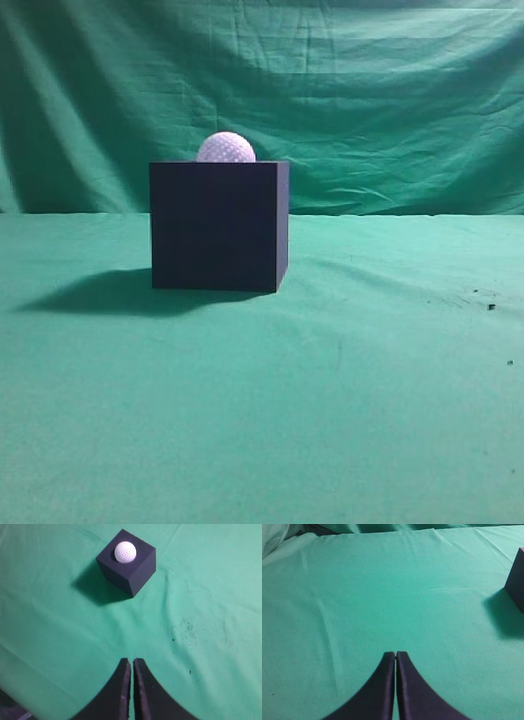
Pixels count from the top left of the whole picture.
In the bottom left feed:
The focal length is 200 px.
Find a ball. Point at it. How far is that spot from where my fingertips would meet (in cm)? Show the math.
Where the fingertips would meet: pixel (129, 656), depth ≈ 12.1 cm
Ball: pixel (125, 552), depth ≈ 35.6 cm
Forward = object depth - fingertip depth = 35.6 - 12.1 = 23.5 cm
Right of the fingertips ≈ -1.0 cm
Down from the fingertips ≈ -13.6 cm
Straight-line distance = sqrt(forward^2 + right^2 + down^2) = sqrt(23.5^2 + (-1.0)^2 + (-13.6)^2) = 27.2 cm
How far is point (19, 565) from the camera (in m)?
0.497
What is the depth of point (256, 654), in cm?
35.9
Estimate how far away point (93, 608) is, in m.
0.432
